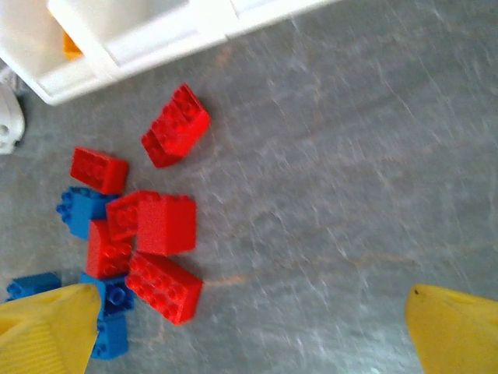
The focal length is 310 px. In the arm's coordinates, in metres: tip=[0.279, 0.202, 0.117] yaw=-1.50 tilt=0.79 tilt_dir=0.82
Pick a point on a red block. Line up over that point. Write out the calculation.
Red block: pixel (159, 282)
Spot straight below the gripper: (351, 258)
Offset right in the picture: about -0.136 m
Offset up in the picture: about -0.026 m
Picture right, in the arm's axes = (cos(yaw), sin(yaw)) = (cos(-1.50), sin(-1.50)) = (0.071, -0.997)
Picture up, in the arm's axes = (-sin(yaw), cos(yaw)) = (0.997, 0.071)
Move = offset right * picture right + offset up * picture up = -0.136 * (0.071, -0.997) + (-0.026) * (0.997, 0.071) = (-0.036, 0.134) m
New position = tip + move = (0.279, 0.202) + (-0.036, 0.134) = (0.243, 0.336) m
Distance to move = sqrt((-0.036)^2 + 0.134^2) = 0.139 m
Lined up to begin with (within 0.02 m)? 0.139 >= 0.02, so no
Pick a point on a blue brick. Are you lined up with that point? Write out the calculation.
Blue brick: pixel (82, 206)
Spot straight below the gripper: (351, 258)
Offset right in the picture: about -0.231 m
Offset up in the picture: about 0.031 m
Picture right, in the arm's axes = (cos(yaw), sin(yaw)) = (cos(-1.50), sin(-1.50)) = (0.071, -0.997)
Picture up, in the arm's axes = (-sin(yaw), cos(yaw)) = (0.997, 0.071)
Move = offset right * picture right + offset up * picture up = -0.231 * (0.071, -0.997) + 0.031 * (0.997, 0.071) = (0.015, 0.233) m
New position = tip + move = (0.279, 0.202) + (0.015, 0.233) = (0.294, 0.435) m
Distance to move = sqrt(0.015^2 + 0.233^2) = 0.233 m
Lined up (within 0.02 m)? 0.233 >= 0.02, so no
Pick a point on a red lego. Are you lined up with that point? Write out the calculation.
Red lego: pixel (166, 218)
Spot straight below the gripper: (351, 258)
Offset right in the picture: about -0.120 m
Offset up in the picture: about 0.022 m
Picture right, in the arm's axes = (cos(yaw), sin(yaw)) = (cos(-1.50), sin(-1.50)) = (0.071, -0.997)
Picture up, in the arm's axes = (-sin(yaw), cos(yaw)) = (0.997, 0.071)
Move = offset right * picture right + offset up * picture up = -0.120 * (0.071, -0.997) + 0.022 * (0.997, 0.071) = (0.013, 0.121) m
New position = tip + move = (0.279, 0.202) + (0.013, 0.121) = (0.292, 0.323) m
Distance to move = sqrt(0.013^2 + 0.121^2) = 0.122 m
Lined up (within 0.02 m)? 0.122 >= 0.02, so no
